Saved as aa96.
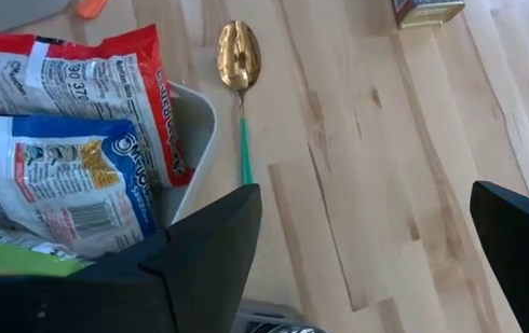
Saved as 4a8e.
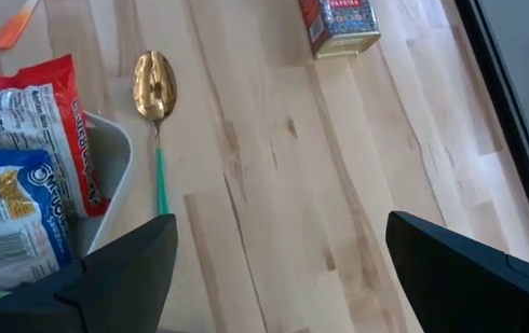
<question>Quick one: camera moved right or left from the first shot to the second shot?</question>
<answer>right</answer>
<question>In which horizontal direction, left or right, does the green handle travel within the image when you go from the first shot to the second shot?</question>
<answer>left</answer>
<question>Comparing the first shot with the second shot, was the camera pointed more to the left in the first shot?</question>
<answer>yes</answer>
